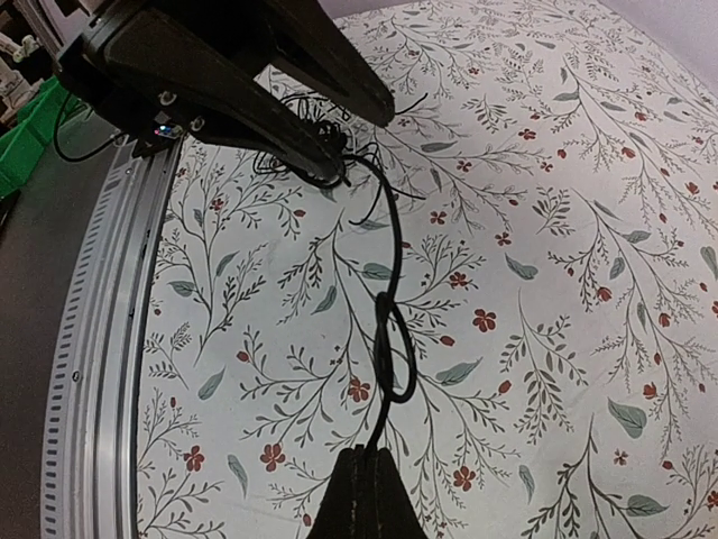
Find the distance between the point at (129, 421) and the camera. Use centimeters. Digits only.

25.6

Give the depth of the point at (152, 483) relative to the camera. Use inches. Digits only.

8.9

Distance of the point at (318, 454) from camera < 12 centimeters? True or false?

false

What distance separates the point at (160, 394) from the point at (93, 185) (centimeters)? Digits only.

35.9

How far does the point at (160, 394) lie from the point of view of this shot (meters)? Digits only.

0.265

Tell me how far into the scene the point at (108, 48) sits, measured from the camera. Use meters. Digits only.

0.084

